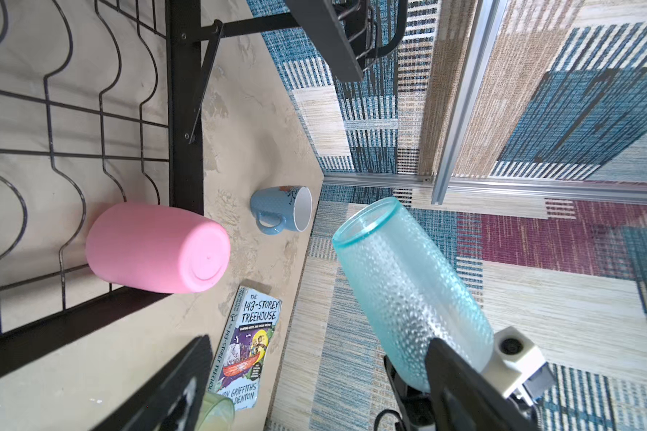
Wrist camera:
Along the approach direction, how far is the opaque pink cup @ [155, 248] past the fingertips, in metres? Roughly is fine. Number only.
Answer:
0.10
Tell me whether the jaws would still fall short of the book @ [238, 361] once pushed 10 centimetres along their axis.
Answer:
yes
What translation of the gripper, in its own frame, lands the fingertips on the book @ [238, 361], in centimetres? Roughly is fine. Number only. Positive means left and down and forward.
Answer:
(+15, +34, +22)
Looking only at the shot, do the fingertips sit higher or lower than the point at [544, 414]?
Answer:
higher
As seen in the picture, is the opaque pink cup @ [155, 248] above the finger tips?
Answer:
yes
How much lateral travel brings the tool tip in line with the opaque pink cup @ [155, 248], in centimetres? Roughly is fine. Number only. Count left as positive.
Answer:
+13
